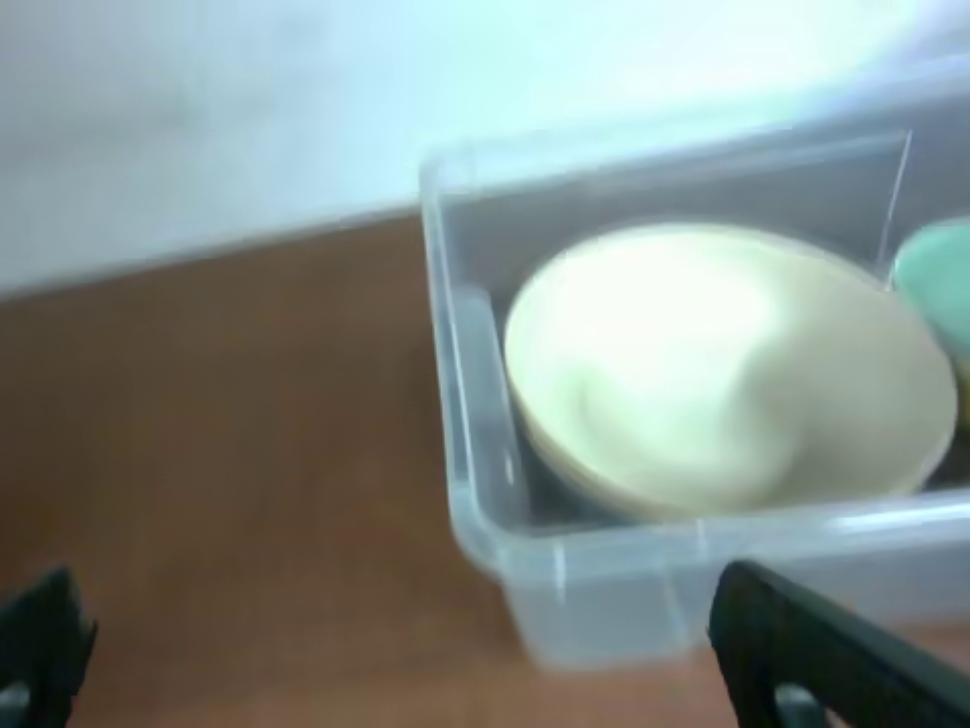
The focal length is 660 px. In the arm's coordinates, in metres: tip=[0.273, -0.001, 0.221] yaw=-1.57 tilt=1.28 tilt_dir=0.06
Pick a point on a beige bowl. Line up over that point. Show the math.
Beige bowl: pixel (734, 387)
Spot straight below the gripper: below the image
Error right in the image ≈ 0.150 m
Error up in the image ≈ 0.213 m
Image right, in the arm's axes = (cos(yaw), sin(yaw)) = (cos(-1.57), sin(-1.57)) = (0.001, -1.000)
Image up, in the arm's axes = (-sin(yaw), cos(yaw)) = (1.000, 0.001)
Move = error right × image right + error up × image up = 0.150 × (0.001, -1.000) + 0.213 × (1.000, 0.001) = (0.213, -0.150) m
New position = tip + move = (0.273, -0.001) + (0.213, -0.150) = (0.486, -0.151) m
Distance to move = √(0.213² + (-0.150)²) = 0.261 m
Already lined up (within 0.02 m)? 0.261 ≥ 0.02, so no
